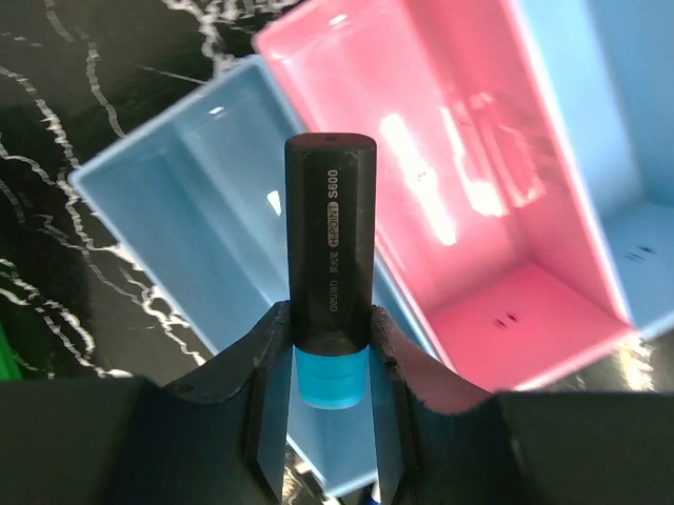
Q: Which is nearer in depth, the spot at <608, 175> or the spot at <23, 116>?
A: The spot at <23, 116>
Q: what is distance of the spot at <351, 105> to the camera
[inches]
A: 7.7 inches
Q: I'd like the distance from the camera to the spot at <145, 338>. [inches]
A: 9.1 inches
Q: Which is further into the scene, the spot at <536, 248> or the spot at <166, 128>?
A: The spot at <536, 248>
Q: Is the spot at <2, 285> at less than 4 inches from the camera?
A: No
